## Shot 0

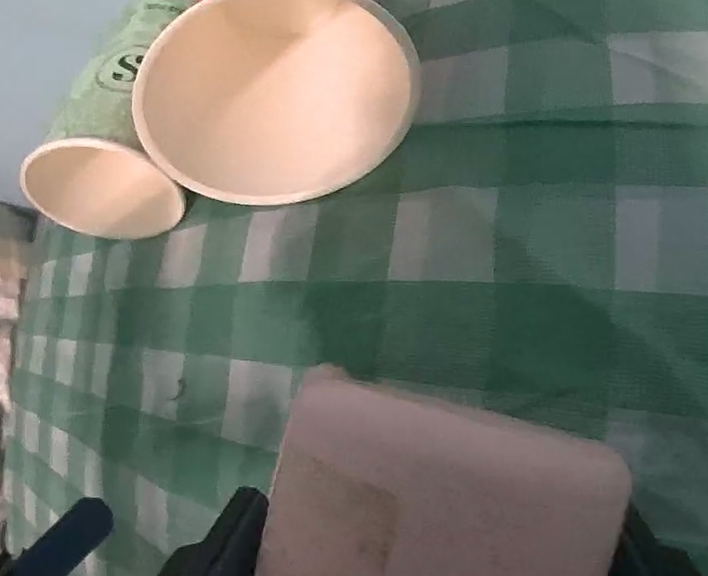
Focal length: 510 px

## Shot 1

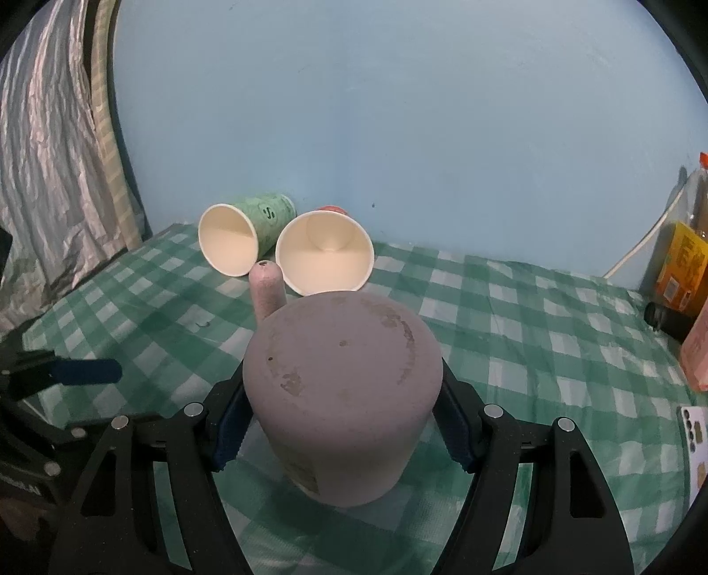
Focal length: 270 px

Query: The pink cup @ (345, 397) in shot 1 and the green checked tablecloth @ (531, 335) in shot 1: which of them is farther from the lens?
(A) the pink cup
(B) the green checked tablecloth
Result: B
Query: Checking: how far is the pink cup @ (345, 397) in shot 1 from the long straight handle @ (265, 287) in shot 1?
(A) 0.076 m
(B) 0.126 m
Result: A
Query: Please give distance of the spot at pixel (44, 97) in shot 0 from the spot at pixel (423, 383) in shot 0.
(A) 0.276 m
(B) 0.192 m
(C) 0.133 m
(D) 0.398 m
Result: D
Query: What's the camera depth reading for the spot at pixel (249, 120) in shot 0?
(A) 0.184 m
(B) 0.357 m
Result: A
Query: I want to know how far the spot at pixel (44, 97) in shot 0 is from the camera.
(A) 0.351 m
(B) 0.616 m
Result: A
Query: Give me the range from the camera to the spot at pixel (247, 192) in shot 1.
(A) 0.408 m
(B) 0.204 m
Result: A
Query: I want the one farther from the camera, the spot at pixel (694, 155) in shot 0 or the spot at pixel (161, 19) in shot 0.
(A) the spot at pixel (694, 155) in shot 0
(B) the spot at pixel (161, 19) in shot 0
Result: B
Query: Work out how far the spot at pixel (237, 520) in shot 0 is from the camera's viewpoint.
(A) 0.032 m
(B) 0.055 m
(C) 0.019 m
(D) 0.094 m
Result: D
